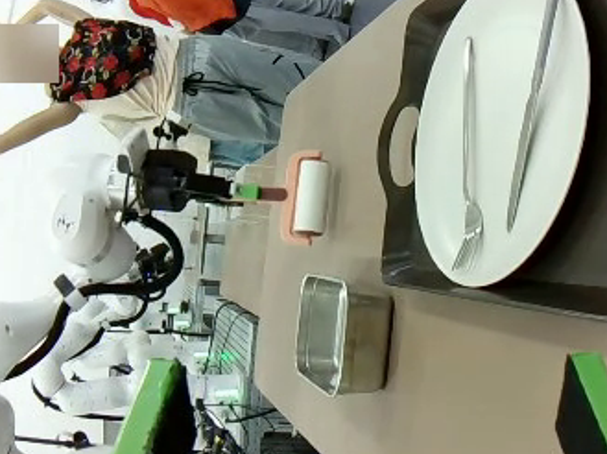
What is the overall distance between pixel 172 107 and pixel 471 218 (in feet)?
5.176

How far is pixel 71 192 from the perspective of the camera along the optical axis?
94.7cm

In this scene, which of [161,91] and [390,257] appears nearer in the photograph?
[390,257]

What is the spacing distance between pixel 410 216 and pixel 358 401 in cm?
24.2

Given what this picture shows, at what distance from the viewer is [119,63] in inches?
76.66

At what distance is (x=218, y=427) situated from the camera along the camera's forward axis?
235.2cm

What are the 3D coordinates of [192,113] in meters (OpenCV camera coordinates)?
(-0.338, -0.338, 1.989)

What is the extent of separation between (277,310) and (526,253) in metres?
0.786

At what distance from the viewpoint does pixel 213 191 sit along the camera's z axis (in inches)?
38.54

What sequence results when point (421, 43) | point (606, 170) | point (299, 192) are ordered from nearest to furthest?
point (606, 170), point (421, 43), point (299, 192)

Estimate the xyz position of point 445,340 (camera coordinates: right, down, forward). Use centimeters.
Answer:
(12.4, 10.1, 57.6)

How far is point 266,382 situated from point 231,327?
1.593 meters

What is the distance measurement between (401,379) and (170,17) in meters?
3.914

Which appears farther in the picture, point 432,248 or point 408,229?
point 408,229

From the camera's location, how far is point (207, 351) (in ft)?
10.432

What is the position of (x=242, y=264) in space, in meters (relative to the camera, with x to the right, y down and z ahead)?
(-0.238, 0.147, 2.595)

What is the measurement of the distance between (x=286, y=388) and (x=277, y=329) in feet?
0.444

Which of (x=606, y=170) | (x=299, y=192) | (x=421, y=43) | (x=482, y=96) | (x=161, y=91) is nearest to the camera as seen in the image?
(x=606, y=170)

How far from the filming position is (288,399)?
1.056m

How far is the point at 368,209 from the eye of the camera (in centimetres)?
81.2

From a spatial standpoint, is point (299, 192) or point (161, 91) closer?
point (299, 192)

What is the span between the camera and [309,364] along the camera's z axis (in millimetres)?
831

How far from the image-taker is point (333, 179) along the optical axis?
948 millimetres
